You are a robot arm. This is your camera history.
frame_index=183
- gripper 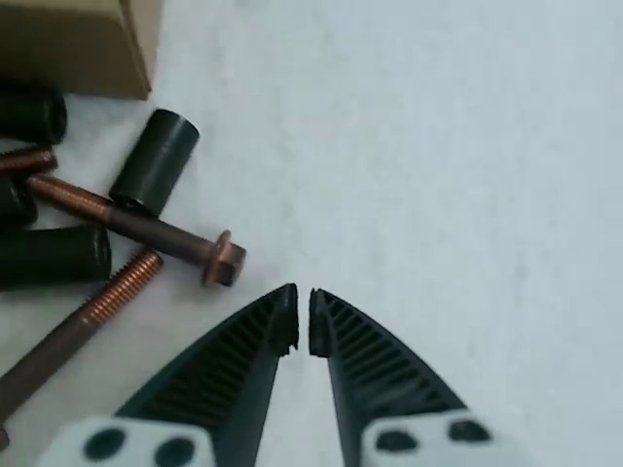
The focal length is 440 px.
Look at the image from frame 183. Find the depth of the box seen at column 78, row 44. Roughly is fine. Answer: 128 mm.
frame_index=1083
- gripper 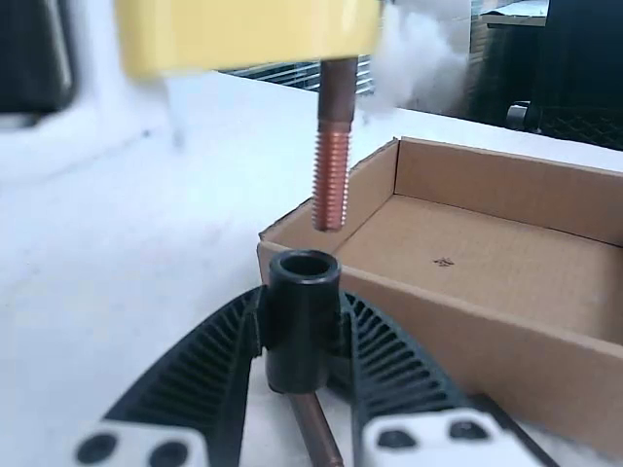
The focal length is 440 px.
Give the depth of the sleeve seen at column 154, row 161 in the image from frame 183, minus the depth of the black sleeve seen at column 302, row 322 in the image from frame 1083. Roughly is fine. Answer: 23 mm.
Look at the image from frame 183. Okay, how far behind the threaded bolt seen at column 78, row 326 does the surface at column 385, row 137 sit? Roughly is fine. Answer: 57 mm.
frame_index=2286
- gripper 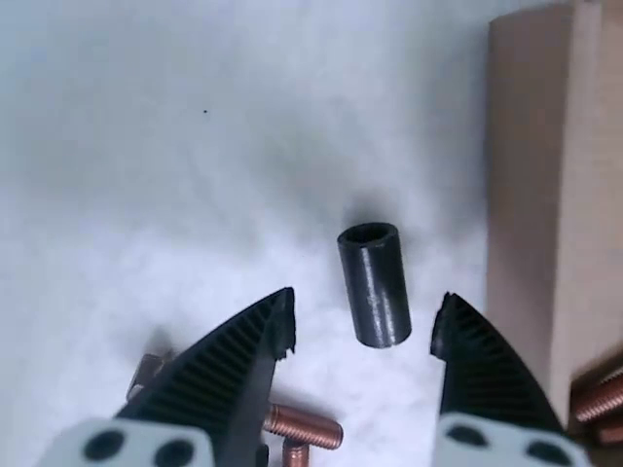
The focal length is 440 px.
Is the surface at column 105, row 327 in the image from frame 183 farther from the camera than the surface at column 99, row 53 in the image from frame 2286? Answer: Yep.
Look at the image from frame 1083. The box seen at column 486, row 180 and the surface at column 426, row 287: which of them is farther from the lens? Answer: The box seen at column 486, row 180.
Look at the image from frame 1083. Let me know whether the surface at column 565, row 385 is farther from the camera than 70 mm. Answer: Yep.
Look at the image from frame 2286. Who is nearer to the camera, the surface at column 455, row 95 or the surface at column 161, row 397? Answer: The surface at column 161, row 397.
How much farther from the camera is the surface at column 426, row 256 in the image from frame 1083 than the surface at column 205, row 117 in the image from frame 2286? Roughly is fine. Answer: 121 mm.
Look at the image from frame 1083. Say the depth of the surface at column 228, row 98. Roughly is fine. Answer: 468 mm.
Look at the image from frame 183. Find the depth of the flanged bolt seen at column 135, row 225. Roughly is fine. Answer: 139 mm.
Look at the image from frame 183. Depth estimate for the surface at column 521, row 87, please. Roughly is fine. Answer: 213 mm.
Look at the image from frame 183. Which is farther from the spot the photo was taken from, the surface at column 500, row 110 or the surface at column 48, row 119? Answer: The surface at column 500, row 110.
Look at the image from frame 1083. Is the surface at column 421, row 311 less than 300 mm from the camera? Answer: Yep.
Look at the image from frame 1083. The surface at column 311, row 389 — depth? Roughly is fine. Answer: 126 mm.
